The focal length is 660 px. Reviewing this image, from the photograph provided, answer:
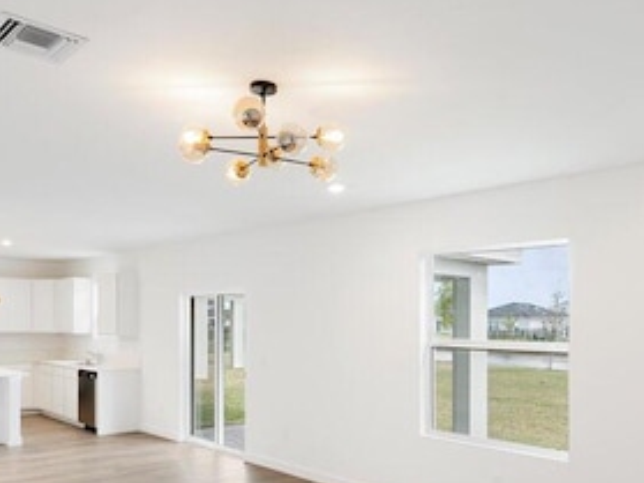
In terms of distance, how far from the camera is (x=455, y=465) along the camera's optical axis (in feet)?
16.0

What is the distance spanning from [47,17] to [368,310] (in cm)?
385

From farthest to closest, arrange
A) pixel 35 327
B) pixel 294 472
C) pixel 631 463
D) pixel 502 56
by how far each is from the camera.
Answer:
pixel 35 327
pixel 294 472
pixel 631 463
pixel 502 56

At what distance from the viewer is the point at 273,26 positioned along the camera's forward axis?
2371 mm

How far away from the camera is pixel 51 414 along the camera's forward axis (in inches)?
396

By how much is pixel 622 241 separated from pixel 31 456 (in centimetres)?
644

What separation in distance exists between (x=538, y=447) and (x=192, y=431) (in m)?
5.04

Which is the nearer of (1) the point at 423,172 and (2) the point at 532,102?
(2) the point at 532,102

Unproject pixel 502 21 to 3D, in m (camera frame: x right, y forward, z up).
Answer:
(0.61, 2.34, 0.72)

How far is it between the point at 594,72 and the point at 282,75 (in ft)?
4.11

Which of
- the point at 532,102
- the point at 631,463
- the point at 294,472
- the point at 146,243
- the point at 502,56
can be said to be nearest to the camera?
the point at 502,56

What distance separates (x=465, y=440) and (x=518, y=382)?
2.06 feet

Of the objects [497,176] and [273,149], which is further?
[497,176]

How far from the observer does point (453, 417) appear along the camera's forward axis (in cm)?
517

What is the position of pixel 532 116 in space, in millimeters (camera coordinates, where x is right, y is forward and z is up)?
(1020, 3294, 580)

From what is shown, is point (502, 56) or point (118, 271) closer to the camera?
point (502, 56)

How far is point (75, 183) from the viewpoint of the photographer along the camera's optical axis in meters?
4.92

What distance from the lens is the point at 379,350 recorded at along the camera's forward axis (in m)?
5.57

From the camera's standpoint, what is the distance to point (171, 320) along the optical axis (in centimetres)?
845

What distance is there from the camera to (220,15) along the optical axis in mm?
2296

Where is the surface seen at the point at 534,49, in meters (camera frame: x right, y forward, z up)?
(0.79, 2.55, 0.69)

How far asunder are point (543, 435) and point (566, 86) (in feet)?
8.69

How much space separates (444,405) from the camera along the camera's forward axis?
17.2 feet
